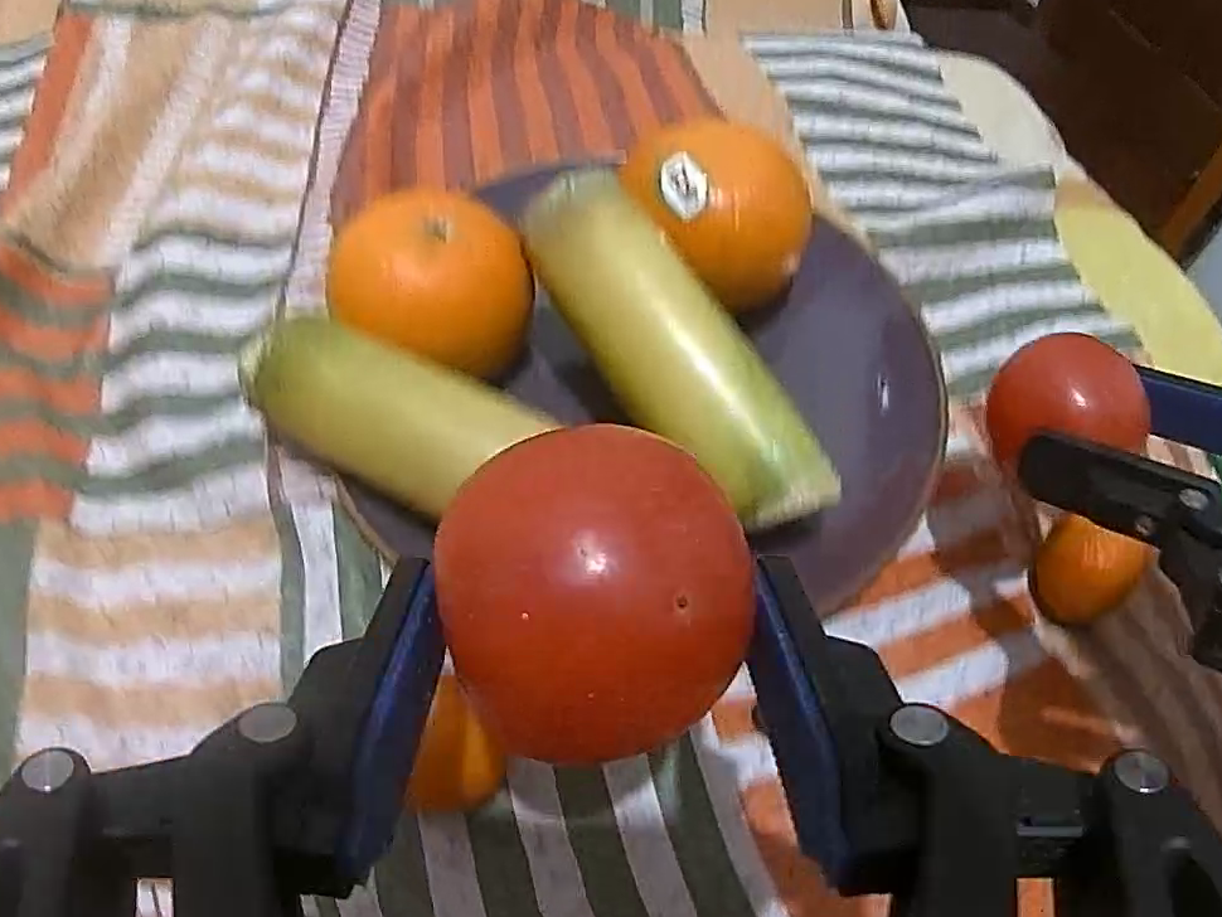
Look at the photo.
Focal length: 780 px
If a grasp were aimed at the exact centre of this view, on which side of the dark plate @ 844,343 would the gripper close, left or right?
=> left
If the image were rotated by two quarter turns, would the dark plate @ 844,343 sit on the right or left?
=> left
